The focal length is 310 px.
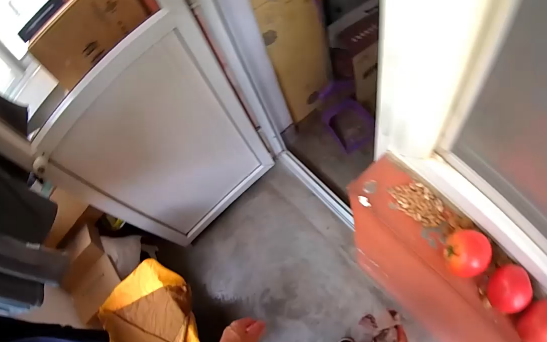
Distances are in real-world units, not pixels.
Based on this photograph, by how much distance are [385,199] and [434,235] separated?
9.9 centimetres

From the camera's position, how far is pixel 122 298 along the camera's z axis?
101.6 centimetres

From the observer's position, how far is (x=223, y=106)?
118.9cm

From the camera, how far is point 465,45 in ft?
0.742

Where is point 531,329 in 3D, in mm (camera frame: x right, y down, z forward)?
(354, 218, 275)

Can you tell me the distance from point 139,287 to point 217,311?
60.4 centimetres

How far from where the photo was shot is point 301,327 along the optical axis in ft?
4.409

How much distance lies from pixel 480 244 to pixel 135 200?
4.018 ft

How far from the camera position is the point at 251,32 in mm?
1027

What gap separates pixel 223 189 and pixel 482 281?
4.301 ft

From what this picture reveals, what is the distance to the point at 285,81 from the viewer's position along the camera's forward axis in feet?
4.759

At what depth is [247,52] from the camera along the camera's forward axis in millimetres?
1074

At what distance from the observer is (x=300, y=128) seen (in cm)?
177.1

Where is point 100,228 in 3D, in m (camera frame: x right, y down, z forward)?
(-0.865, 0.243, 1.332)

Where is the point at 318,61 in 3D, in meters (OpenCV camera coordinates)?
(0.185, -0.506, 1.352)

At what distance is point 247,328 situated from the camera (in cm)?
60.4

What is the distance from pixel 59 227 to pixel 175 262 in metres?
0.777

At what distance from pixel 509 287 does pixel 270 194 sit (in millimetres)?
1411
